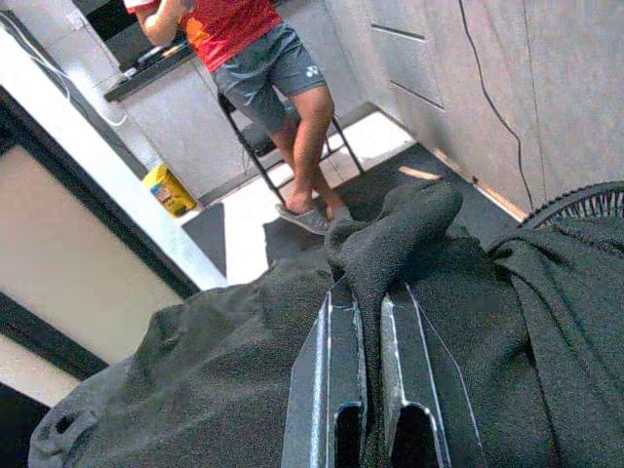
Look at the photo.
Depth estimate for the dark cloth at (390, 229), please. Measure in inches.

The distance between the lens and the dark cloth at (390, 229) is 4.5 inches.

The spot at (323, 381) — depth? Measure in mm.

The camera is separated from the spot at (323, 381) by 72 millimeters.

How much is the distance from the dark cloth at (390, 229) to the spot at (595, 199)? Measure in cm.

In the real scene, the dark cloth at (390, 229) and the spot at (595, 199) are separated by 47.9 centimeters, point to point.

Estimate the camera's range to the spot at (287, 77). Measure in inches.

The camera sees the spot at (287, 77) at a depth of 48.2 inches.

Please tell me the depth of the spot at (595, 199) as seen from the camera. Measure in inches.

The spot at (595, 199) sits 18.7 inches from the camera.

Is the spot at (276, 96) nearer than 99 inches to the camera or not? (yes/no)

Yes

